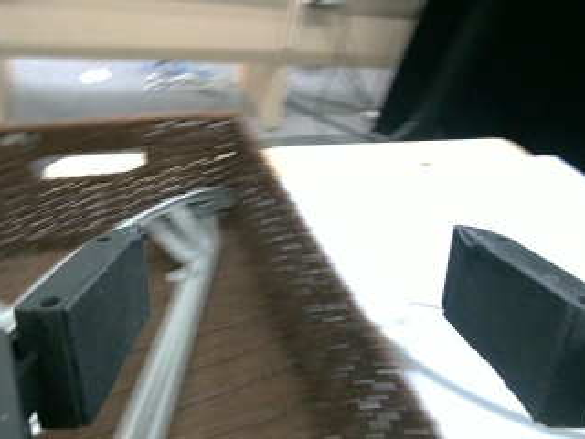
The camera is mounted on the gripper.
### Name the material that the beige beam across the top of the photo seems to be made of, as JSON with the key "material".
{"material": "wood"}

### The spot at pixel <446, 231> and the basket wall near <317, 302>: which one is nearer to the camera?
the basket wall near <317, 302>

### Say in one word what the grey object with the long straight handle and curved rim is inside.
Basket

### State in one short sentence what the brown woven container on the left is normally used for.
It is normally used for storing or carrying things.

